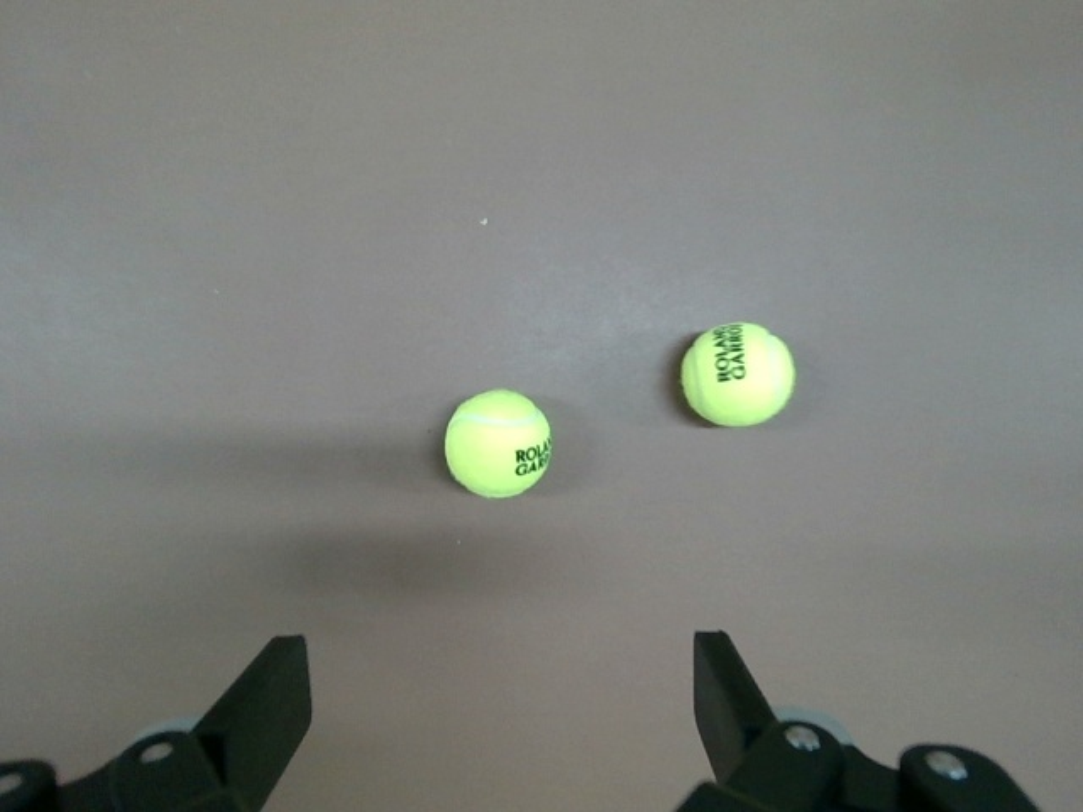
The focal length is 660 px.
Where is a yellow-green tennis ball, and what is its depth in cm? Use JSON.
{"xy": [498, 440], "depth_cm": 38.8}
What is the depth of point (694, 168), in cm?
44.5
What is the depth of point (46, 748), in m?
0.44
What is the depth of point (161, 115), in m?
0.43
